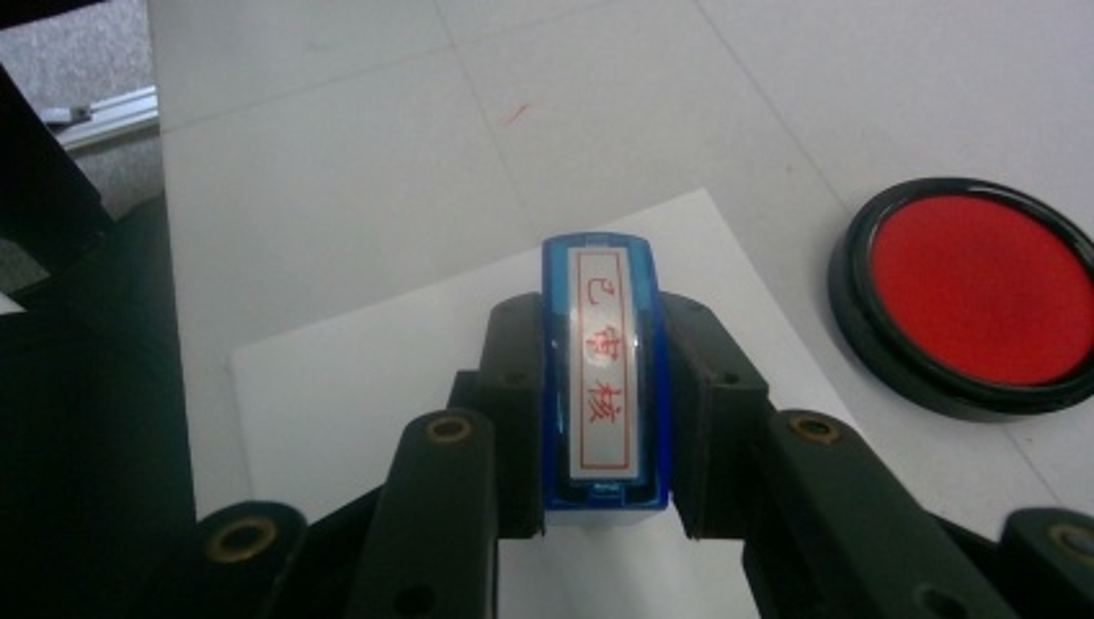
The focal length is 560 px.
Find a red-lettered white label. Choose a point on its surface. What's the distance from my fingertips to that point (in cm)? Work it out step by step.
Where the fingertips would meet: pixel (590, 341), depth ≈ 11.2 cm
Red-lettered white label: pixel (602, 313), depth ≈ 8.6 cm
Forward = object depth − fingertip depth = 8.6 − 11.2 = -2.6 cm
Right of the fingertips ≈ 0.0 cm
Down from the fingertips ≈ -0.6 cm
Total distance = √(forward² + right² + down²) = √((-2.6)² + 0.0² + (-0.6)²) = 2.7 cm
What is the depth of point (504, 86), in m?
0.20
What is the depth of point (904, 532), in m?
0.05
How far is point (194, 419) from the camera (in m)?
0.15
